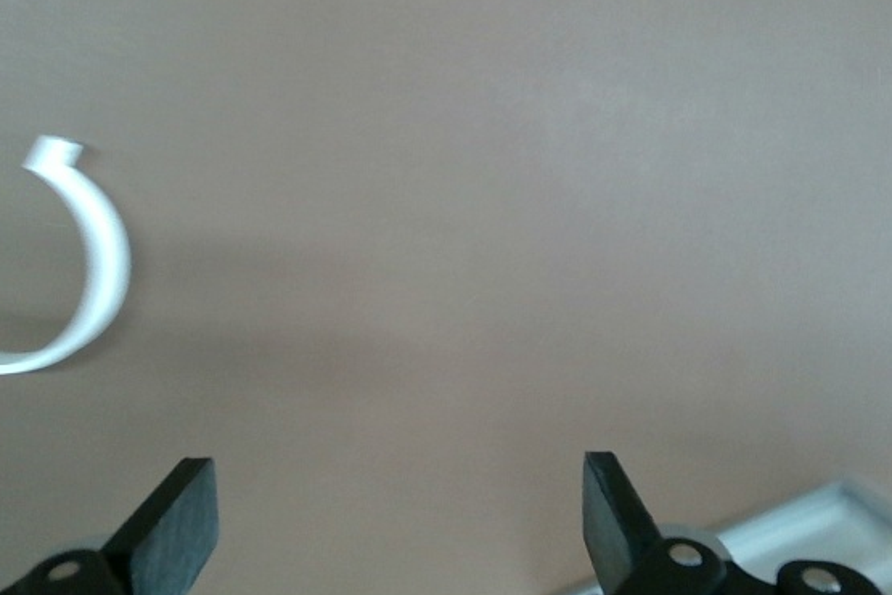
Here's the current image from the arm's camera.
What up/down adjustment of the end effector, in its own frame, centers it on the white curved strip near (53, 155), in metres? up 0.094 metres
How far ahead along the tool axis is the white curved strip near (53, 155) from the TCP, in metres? 0.283 metres
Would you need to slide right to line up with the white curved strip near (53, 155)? no
